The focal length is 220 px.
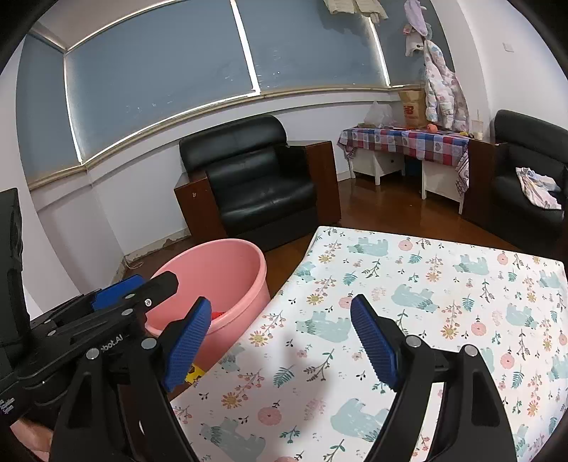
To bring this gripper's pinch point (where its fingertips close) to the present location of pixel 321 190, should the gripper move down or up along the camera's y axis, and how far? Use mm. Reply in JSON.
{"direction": "up", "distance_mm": 335}

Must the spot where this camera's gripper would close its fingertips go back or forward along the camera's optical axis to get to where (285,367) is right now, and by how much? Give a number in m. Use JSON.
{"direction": "forward", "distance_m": 0.081}

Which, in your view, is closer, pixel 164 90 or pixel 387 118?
pixel 164 90

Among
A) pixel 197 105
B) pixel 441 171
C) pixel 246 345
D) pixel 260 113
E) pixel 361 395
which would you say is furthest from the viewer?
pixel 260 113

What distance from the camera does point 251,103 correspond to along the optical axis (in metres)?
1.506

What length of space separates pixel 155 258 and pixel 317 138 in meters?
1.802

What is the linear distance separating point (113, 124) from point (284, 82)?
4.862ft

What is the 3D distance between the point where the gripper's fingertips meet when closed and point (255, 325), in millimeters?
149

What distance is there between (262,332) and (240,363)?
48 mm

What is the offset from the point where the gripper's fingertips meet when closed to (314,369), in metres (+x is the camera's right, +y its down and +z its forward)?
(0.033, 0.099, 0.072)

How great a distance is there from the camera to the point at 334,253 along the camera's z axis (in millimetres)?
356

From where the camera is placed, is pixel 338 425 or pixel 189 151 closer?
pixel 338 425

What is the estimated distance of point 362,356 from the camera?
0.652 ft

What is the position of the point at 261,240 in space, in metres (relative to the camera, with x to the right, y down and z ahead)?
(-0.121, -0.003, 1.242)

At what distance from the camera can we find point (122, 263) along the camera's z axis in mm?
1529

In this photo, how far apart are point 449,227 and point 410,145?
2.194 ft

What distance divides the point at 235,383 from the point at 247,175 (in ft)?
4.687

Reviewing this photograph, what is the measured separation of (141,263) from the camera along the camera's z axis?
1.587m

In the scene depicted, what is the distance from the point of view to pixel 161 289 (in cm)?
14.0

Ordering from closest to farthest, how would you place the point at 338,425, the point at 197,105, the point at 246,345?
1. the point at 338,425
2. the point at 246,345
3. the point at 197,105

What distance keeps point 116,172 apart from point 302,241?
157.0 centimetres

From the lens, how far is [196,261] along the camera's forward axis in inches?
16.34

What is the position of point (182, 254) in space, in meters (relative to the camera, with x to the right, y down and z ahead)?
(-0.198, 0.028, 0.401)

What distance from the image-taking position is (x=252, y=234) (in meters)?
1.202

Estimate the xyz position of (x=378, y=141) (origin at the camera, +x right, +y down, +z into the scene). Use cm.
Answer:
(81.6, -84.5, 160.3)

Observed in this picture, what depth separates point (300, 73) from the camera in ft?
5.032

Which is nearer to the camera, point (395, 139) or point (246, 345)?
point (246, 345)
